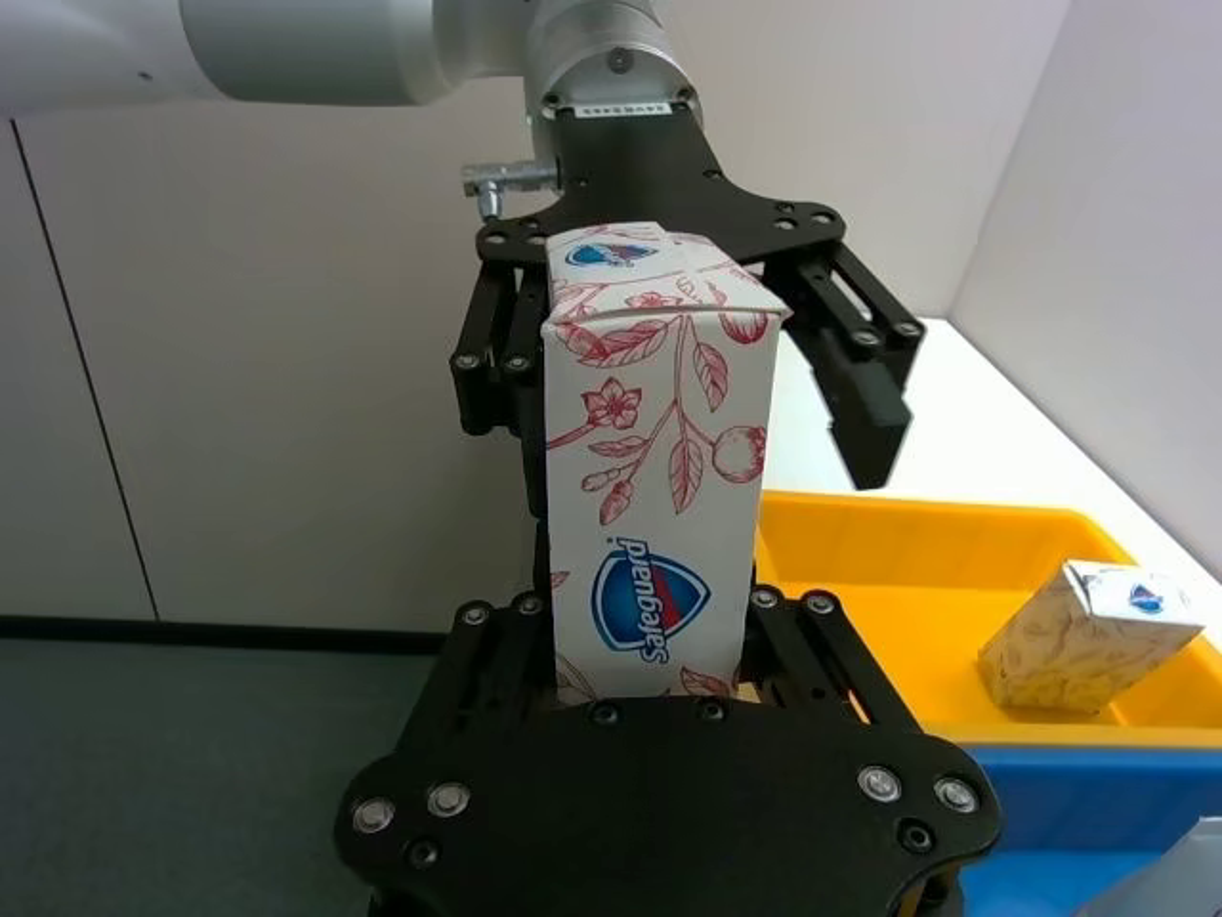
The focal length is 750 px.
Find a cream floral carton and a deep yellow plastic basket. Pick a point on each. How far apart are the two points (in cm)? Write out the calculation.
Cream floral carton: pixel (1100, 625), depth ~ 35.4 cm
Deep yellow plastic basket: pixel (927, 577), depth ~ 47.7 cm
Gap in the image plane ~ 3.2 cm
Depth gap = 47.7 - 35.4 = 12.3 cm
Total distance = sqrt(gap in the image plane**2 + depth gap**2) = sqrt(3.2**2 + 12.3**2) = 12.7 cm
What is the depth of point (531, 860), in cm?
9.7
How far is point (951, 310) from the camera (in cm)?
90.9
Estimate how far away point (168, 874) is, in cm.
94.7
